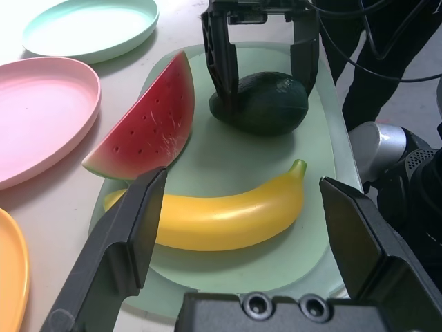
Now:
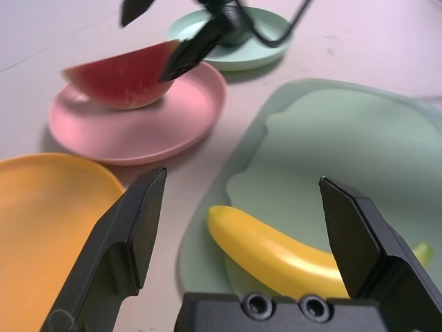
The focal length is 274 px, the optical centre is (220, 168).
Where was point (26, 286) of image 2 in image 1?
out of view
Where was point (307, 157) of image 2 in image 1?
[197, 121]
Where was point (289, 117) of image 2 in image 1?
hidden
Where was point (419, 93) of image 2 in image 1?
[283, 36]
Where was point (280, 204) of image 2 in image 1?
[181, 172]
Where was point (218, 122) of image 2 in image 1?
[104, 114]
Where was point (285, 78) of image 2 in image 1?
[162, 53]
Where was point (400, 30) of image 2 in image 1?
out of view
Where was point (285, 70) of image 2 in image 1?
[160, 46]
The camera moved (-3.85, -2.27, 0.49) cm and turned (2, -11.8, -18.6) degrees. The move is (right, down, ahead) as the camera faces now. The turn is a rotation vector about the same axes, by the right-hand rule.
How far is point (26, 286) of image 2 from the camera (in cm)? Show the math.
Same point in image 1: out of view, so can't triangulate
Depth ≈ 20.0 cm
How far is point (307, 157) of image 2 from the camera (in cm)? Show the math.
Same point in image 1: (197, 121)
Lens distortion: small
Corrected for the turn = (197, 121) rotated by (-2, 11.8, 18.6) degrees = (267, 135)
Parallax in x = 267 - 307 = -40 px
Pixels from centre = 267 - 220 = 47 px
Depth = (focal length × move right - pixels from centre × move ahead) / parallax = (274 × (-3.85) - 47 × 0.49) / (-40) = (-1054.9 - 23.03) / (-40) = -1077.93 / (-40) = 26.9 cm
